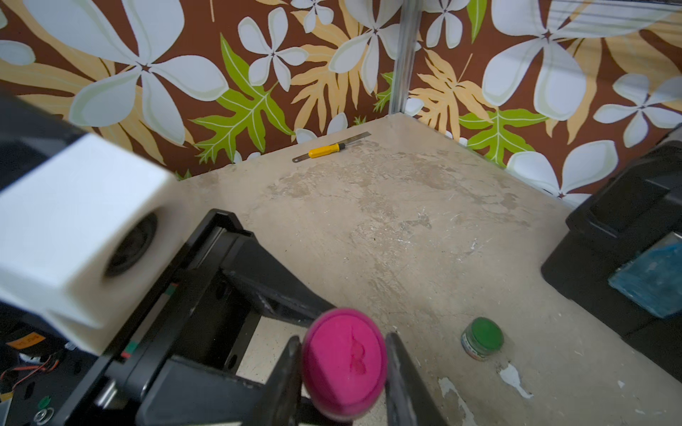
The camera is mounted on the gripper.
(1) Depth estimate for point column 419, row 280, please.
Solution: Approx. 34.0 centimeters.
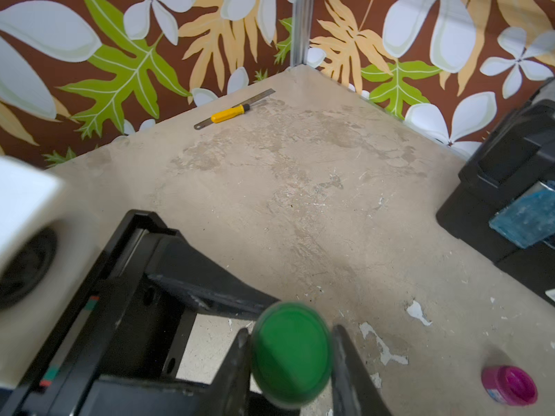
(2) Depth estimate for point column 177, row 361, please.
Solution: Approx. 14.0 centimeters.
